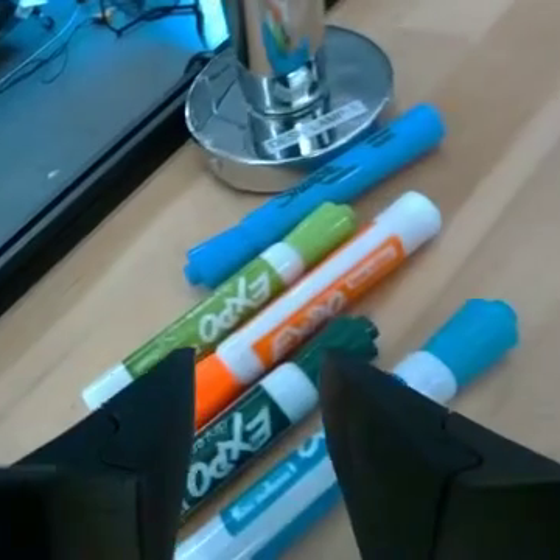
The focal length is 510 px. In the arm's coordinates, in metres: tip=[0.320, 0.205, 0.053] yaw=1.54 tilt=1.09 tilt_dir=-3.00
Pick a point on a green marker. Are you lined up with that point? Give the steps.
Green marker: at (277, 403)
Going straight down, the gripper lands at: (300, 453)
Error right in the image: about -0.004 m
Error up in the image: about 0.016 m
Image right, in the arm's axes = (cos(yaw), sin(yaw)) = (cos(1.54), sin(1.54)) = (0.031, 1.000)
Image up, in the arm's axes = (-sin(yaw), cos(yaw)) = (-1.000, 0.031)
Move = error right * image right + error up * image up = -0.004 * (0.031, 1.000) + 0.016 * (-1.000, 0.031) = (-0.016, -0.004) m
Goal = tip + move = (0.320, 0.205) + (-0.016, -0.004) = (0.304, 0.201) m
Distance to move = sqrt((-0.016)^2 + (-0.004)^2) = 0.016 m
Lined up (within 0.02 m)? 0.016 < 0.02, so yes
